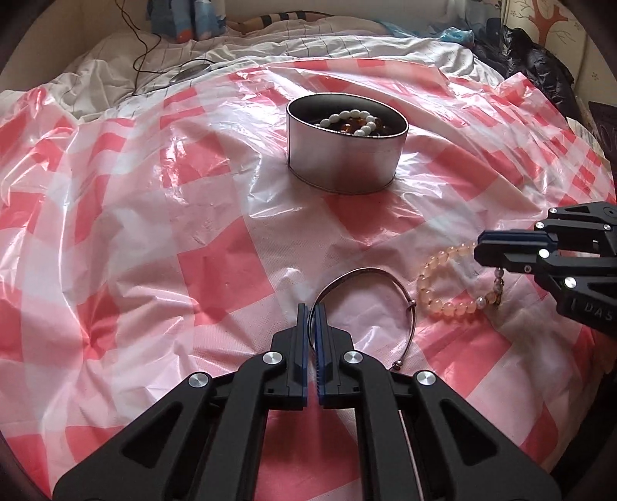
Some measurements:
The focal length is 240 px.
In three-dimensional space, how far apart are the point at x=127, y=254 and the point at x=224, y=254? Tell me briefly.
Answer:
Approximately 2.8 inches.
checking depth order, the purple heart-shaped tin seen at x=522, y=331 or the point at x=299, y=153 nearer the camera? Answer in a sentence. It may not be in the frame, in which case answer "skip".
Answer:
skip
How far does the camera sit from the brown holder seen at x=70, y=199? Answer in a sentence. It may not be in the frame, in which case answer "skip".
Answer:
skip
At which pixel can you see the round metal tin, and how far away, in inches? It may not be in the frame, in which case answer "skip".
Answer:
x=343, y=154, 5.8 inches
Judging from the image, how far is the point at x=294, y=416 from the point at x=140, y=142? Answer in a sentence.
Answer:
They're about 11.3 inches apart.
